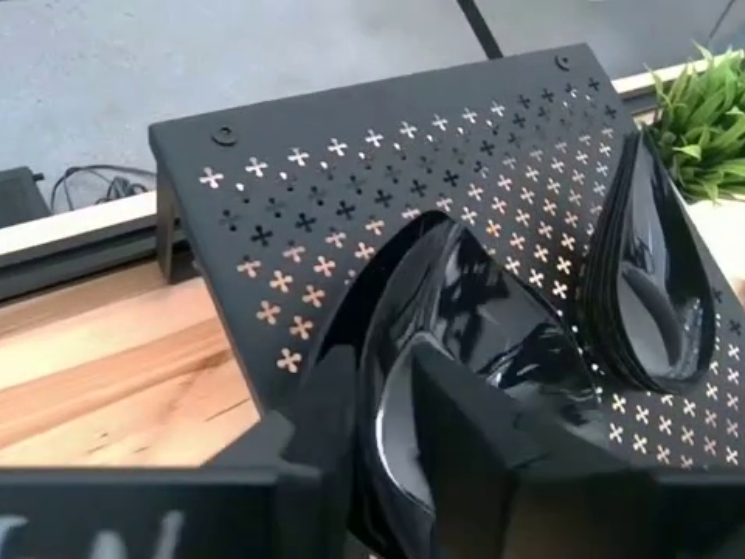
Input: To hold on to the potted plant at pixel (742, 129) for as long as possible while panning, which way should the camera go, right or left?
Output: right
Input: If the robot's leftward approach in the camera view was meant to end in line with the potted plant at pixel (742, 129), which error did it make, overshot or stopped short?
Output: overshot
